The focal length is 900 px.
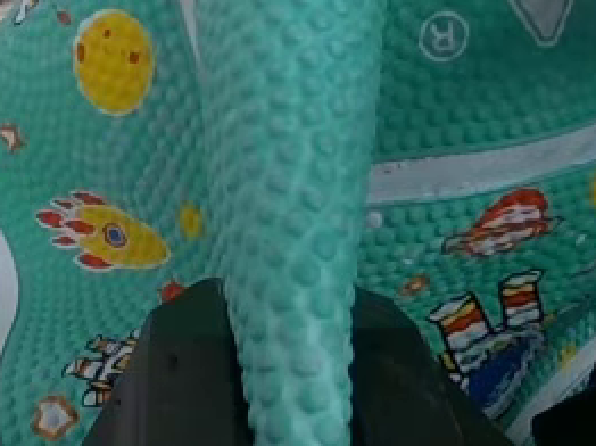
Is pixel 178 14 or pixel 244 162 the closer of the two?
pixel 244 162

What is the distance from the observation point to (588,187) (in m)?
0.117

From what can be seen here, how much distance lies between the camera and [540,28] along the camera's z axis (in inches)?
4.36

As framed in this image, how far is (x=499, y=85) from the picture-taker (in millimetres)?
113

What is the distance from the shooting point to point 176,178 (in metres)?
0.112

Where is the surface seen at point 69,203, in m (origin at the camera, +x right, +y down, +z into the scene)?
(-0.033, -0.003, 0.126)

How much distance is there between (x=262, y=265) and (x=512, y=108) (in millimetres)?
56

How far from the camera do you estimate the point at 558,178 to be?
115 mm

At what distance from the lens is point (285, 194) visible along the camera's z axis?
0.230 feet

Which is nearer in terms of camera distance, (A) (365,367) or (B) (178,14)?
(A) (365,367)

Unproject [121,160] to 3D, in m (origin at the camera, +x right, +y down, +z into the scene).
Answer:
(-0.024, -0.008, 0.119)

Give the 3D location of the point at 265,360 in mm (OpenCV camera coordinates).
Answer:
(-3, 10, 66)

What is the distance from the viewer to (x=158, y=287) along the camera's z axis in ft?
0.370

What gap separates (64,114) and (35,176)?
0.038 feet

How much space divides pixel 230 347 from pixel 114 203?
0.058 meters

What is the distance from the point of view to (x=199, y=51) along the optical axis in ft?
0.279

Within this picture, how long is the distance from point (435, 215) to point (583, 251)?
0.020 metres

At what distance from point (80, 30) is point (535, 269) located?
6.7cm

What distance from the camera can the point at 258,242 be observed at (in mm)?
69
